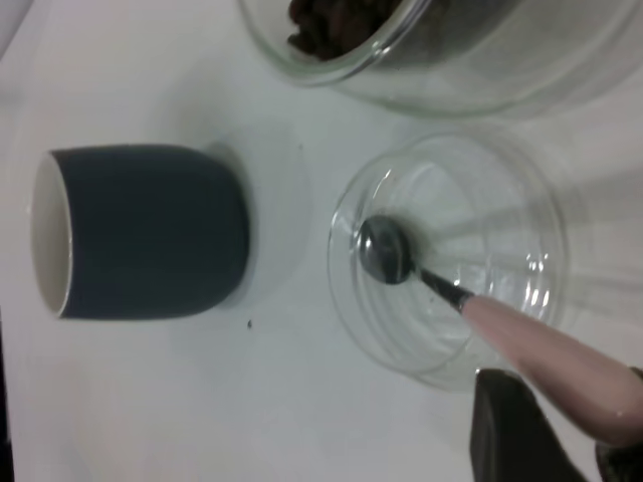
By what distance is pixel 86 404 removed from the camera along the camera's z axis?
0.557 meters

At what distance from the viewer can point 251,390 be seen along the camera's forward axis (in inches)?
12.74

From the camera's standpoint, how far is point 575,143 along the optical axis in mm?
173

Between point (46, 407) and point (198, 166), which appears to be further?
point (46, 407)

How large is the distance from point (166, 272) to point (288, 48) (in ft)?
0.508

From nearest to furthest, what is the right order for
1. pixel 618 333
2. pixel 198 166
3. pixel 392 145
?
pixel 618 333 < pixel 392 145 < pixel 198 166

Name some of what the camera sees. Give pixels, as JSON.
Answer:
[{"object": "pale pink handle", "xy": [548, 351]}]

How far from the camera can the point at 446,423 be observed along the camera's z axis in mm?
217

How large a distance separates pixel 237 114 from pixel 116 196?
0.265 ft

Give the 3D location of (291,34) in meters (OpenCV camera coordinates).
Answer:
(-0.006, -0.055, 0.160)

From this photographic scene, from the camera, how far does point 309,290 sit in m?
0.277

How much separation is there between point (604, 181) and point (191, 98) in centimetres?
25.2

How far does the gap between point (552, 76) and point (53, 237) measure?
24.9cm

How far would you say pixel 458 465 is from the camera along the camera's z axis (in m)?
0.214

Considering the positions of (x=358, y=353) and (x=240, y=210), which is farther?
(x=240, y=210)

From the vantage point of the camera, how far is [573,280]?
6.94 inches

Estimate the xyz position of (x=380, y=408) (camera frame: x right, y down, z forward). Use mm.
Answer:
(26, 65, 245)

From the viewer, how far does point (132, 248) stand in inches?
10.67
